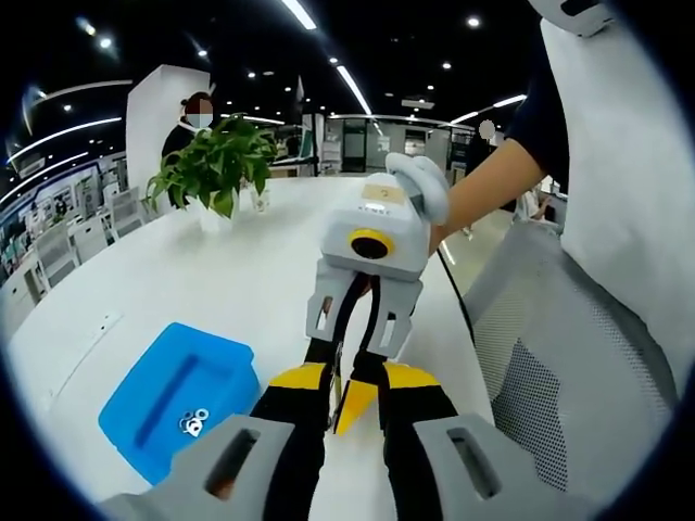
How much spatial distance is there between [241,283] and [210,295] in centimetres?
6.3

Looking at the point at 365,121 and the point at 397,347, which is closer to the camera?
the point at 397,347

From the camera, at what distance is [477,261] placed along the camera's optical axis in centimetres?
241.1

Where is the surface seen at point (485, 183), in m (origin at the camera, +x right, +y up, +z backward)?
(0.156, 0.091, -0.223)

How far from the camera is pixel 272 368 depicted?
0.225 m

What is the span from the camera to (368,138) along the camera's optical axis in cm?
486.4

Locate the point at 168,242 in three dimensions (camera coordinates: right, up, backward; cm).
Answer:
(-56.9, 6.0, -54.4)

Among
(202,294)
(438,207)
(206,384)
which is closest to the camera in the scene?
(438,207)

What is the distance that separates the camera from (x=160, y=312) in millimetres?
280

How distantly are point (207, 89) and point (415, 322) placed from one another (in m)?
4.152

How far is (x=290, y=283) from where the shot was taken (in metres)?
0.379

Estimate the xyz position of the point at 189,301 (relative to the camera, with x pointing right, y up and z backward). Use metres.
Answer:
(-0.276, -0.067, -0.315)

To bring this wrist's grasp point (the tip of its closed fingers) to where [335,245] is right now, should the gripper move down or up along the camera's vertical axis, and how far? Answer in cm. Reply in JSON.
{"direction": "up", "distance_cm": 6.9}

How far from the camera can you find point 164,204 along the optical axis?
204.7 cm

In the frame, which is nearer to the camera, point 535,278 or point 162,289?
point 535,278

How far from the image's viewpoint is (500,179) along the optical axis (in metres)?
0.219

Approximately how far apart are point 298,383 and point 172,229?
0.875 m

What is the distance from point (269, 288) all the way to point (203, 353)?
0.173 metres

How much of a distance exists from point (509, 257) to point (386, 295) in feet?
0.757

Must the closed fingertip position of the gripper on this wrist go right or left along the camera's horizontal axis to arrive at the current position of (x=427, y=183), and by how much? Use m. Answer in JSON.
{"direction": "right", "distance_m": 0.043}

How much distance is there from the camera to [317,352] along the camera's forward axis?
0.510 ft

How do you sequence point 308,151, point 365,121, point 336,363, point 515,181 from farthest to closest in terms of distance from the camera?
point 365,121 → point 308,151 → point 515,181 → point 336,363

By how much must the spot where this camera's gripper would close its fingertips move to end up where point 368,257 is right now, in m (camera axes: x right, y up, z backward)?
(0.007, 0.061, -0.030)

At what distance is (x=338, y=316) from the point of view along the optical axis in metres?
0.166

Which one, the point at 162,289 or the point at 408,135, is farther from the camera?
the point at 408,135

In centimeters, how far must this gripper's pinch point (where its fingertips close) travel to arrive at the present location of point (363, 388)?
3.6

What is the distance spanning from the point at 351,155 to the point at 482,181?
17.663 feet
